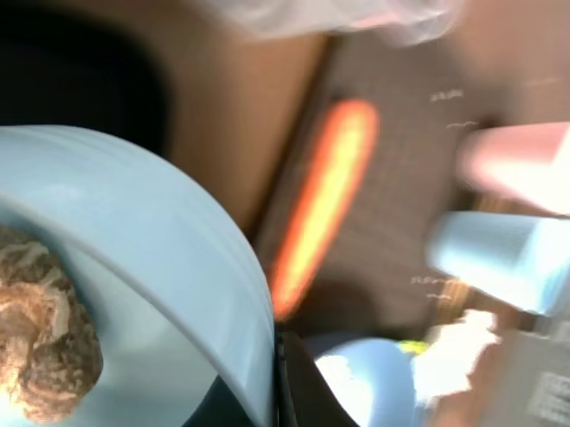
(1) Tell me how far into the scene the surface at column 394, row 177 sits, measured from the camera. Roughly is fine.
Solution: ~307 mm
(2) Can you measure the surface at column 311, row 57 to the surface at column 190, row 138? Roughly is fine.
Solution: ~93 mm
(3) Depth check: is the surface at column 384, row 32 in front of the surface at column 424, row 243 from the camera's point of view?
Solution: yes
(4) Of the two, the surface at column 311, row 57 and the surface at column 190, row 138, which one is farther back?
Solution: the surface at column 311, row 57
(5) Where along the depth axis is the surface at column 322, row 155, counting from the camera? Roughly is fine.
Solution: ~224 mm
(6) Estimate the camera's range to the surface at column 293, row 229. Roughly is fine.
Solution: ~231 mm
